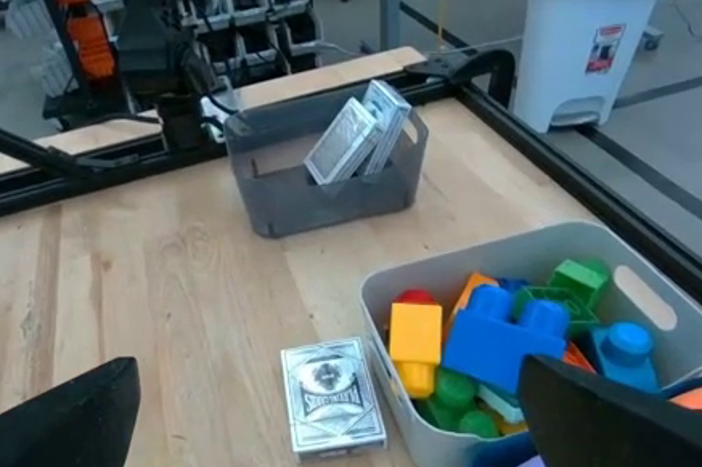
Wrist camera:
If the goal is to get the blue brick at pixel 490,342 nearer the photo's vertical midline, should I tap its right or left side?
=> Right
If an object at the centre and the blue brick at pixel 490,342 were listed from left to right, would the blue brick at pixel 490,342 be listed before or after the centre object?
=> After
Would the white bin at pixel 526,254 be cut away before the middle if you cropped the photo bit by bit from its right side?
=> Yes
